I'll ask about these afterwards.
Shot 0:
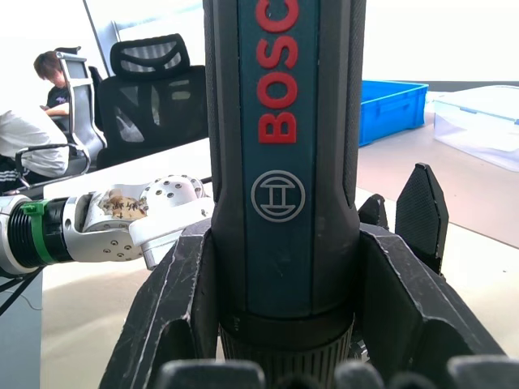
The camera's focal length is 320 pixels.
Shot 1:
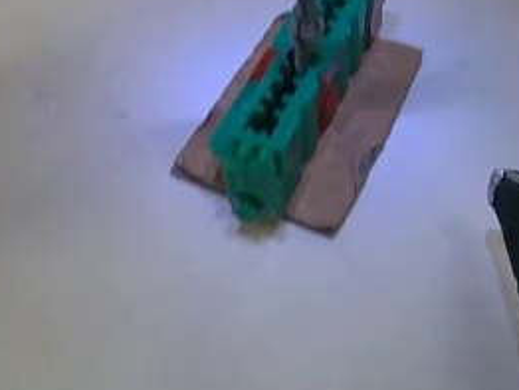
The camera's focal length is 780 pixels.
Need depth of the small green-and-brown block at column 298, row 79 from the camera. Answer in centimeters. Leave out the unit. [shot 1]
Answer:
11.5
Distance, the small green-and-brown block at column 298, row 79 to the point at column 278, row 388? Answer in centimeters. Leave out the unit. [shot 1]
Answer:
4.4
